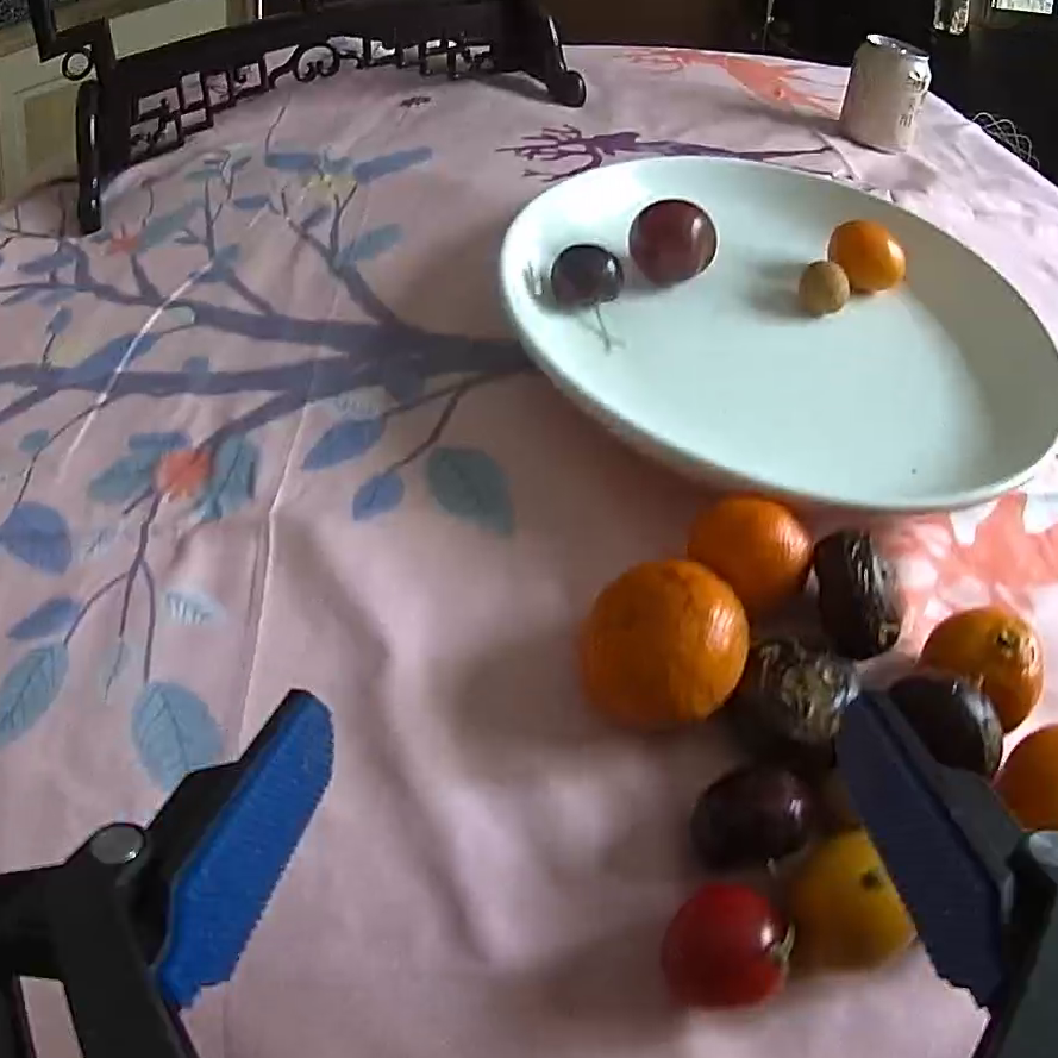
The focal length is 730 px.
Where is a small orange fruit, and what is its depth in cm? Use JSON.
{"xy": [664, 643], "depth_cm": 17.9}
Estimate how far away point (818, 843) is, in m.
0.16
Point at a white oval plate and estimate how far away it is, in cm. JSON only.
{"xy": [928, 395], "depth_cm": 29.3}
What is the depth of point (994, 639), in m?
0.18
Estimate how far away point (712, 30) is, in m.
1.05
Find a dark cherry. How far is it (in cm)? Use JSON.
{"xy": [671, 239], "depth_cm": 30.7}
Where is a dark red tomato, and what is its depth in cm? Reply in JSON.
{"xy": [724, 949], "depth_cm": 13.4}
